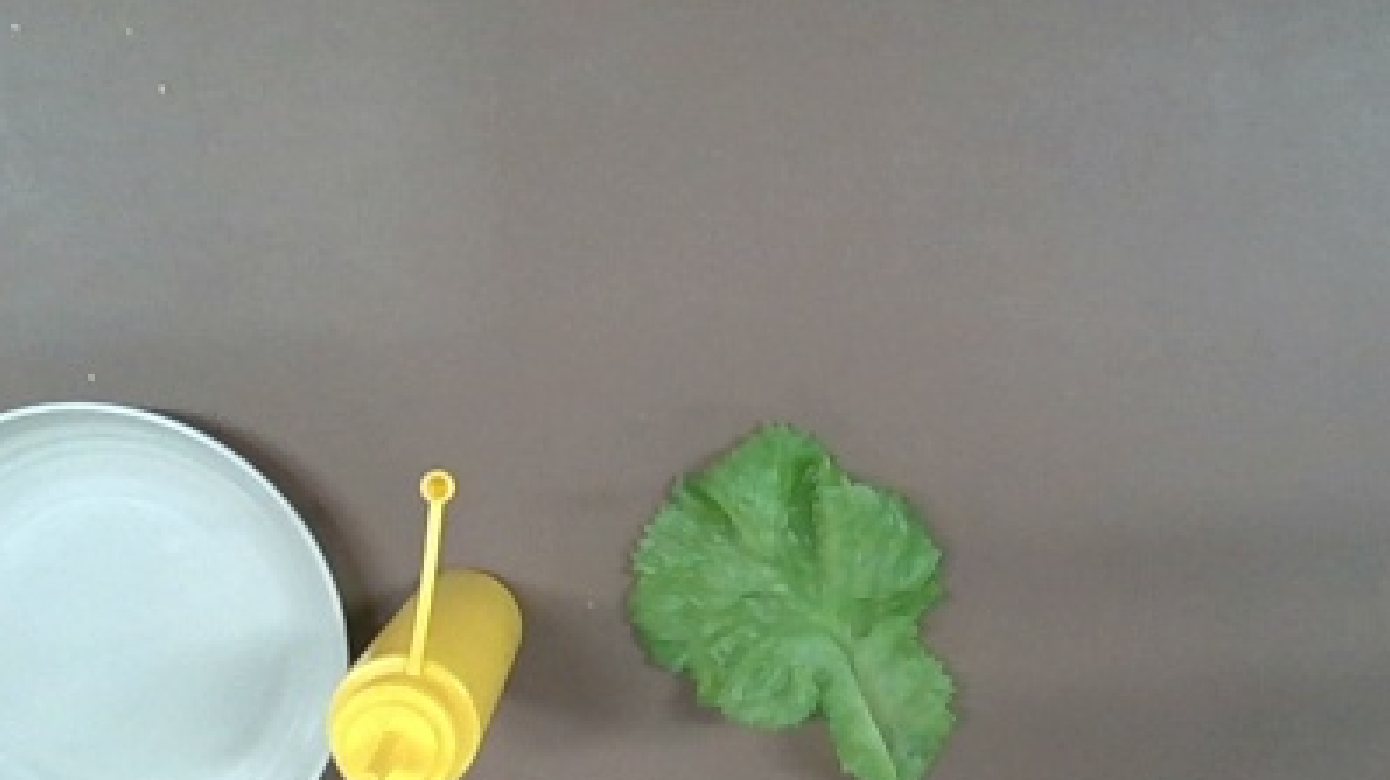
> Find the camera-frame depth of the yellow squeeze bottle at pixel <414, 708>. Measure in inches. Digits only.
16
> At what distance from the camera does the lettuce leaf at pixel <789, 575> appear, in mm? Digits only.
547
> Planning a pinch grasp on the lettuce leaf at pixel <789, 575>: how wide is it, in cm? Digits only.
14
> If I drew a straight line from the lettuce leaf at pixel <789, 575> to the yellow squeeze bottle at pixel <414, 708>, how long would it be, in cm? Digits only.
19
